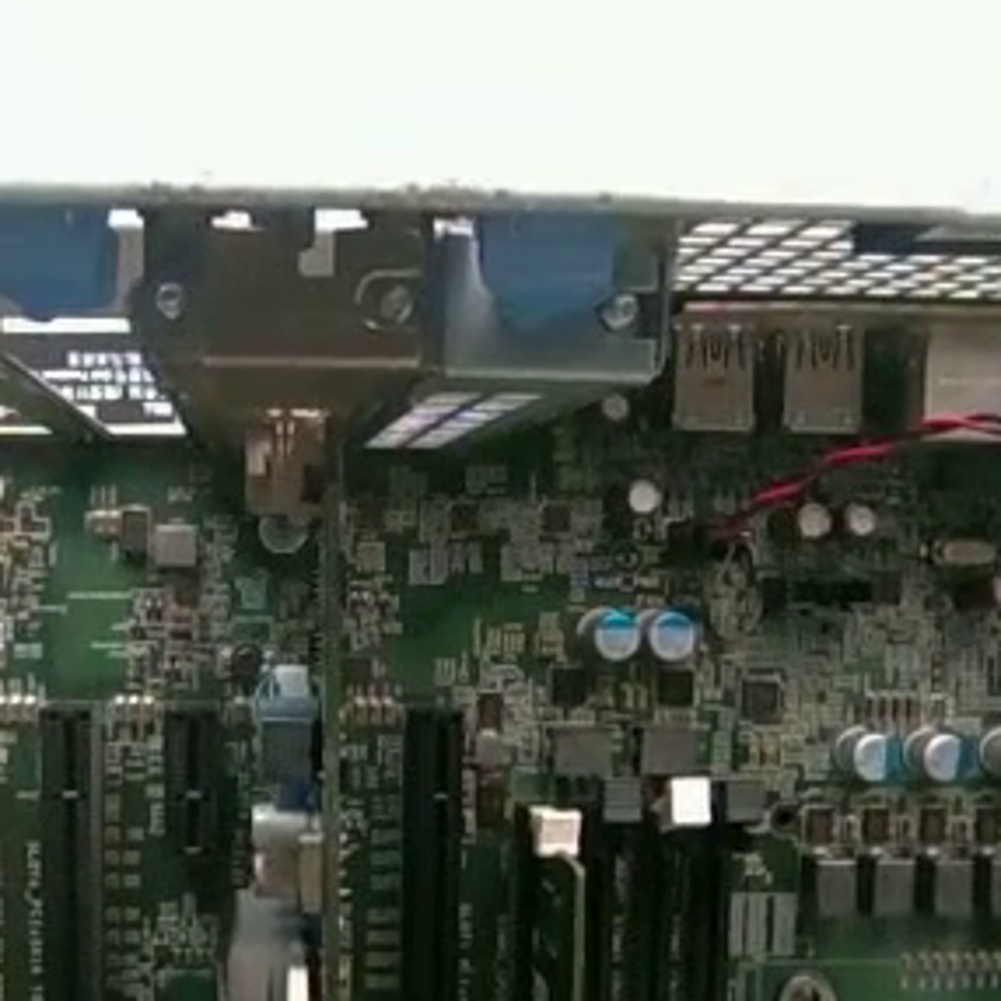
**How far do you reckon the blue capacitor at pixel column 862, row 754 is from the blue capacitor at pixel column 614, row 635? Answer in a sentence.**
The distance is about 4.8 cm.

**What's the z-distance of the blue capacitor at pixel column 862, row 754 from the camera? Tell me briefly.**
23.3 cm, roughly.

